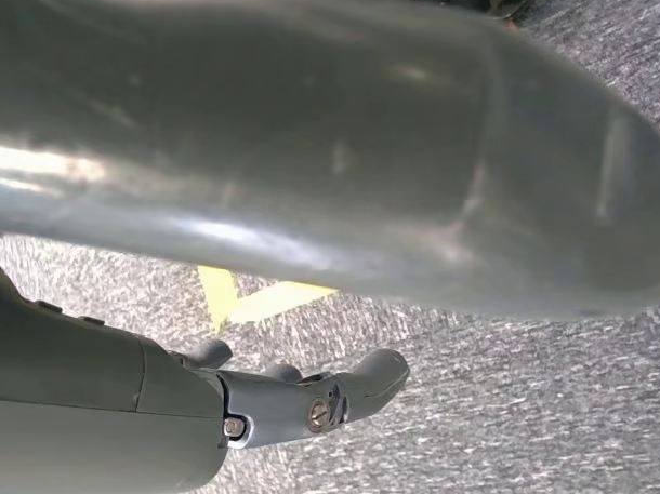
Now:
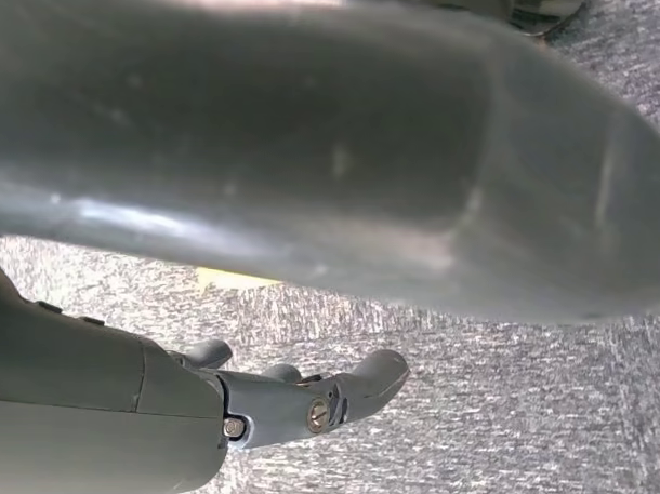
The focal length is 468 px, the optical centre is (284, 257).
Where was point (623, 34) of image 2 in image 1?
[589, 1]
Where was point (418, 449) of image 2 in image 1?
[470, 450]
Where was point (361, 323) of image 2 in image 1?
[386, 332]
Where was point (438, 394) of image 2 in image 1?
[480, 390]
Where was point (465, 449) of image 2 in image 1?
[519, 441]
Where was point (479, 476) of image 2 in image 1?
[540, 467]
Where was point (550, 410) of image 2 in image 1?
[598, 385]
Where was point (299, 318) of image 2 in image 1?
[321, 339]
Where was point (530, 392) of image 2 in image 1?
[574, 371]
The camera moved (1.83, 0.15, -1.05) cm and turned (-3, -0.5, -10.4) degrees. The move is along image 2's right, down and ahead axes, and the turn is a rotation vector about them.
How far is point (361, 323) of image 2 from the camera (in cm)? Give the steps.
Match in image 1: (386, 332)
Lens distortion: small
Corrected for the turn = (386, 332) rotated by (3, 0.5, 10.4) degrees = (377, 325)
Shift in x = 377 - 361 = 16 px
Pixels from centre = 377 - 284 = 93 px
Depth = (focal length * move right - pixels from centre * move ahead) / shift = (468 * 1.83 - 93 * (-1.05)) / 16 = (856.44 - (-97.65)) / 16 = 954.09 / 16 = 59.6 cm
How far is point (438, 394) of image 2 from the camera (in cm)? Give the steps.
Match in image 1: (480, 390)
Lens distortion: small
Corrected for the turn = (480, 390) rotated by (3, 0.5, 10.4) degrees = (457, 397)
Shift in x = 457 - 438 = 19 px
Pixels from centre = 457 - 284 = 173 px
Depth = (focal length * move right - pixels from centre * move ahead) / shift = (468 * 1.83 - 173 * (-1.05)) / 19 = (856.44 - (-181.65)) / 19 = 1038.09 / 19 = 54.6 cm
